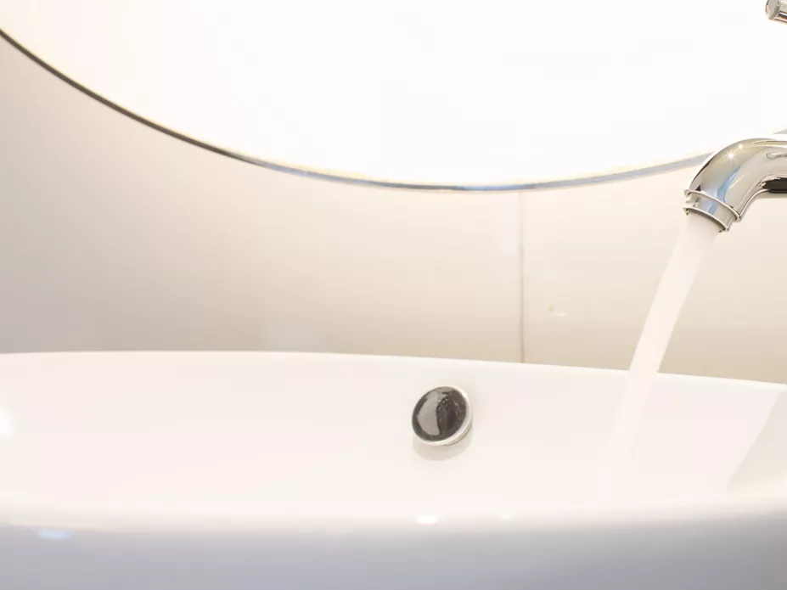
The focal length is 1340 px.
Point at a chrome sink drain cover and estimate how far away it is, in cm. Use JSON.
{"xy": [441, 416], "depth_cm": 79.7}
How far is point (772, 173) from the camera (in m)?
0.641
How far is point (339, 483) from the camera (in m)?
0.805
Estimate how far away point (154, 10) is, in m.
1.034
